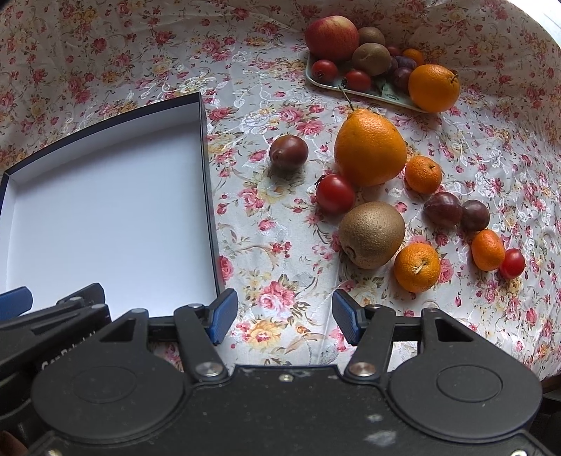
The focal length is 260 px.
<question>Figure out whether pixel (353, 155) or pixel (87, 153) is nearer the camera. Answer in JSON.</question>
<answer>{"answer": "pixel (353, 155)"}</answer>
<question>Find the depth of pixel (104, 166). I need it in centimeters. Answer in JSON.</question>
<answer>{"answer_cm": 23.6}</answer>
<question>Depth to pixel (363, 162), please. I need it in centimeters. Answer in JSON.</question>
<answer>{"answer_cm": 20.1}</answer>
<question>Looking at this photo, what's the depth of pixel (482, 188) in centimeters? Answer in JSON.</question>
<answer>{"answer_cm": 25.5}</answer>
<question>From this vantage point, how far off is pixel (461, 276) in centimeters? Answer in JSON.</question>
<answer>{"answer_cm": 21.7}</answer>
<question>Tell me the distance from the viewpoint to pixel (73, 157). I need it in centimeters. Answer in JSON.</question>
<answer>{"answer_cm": 23.3}</answer>
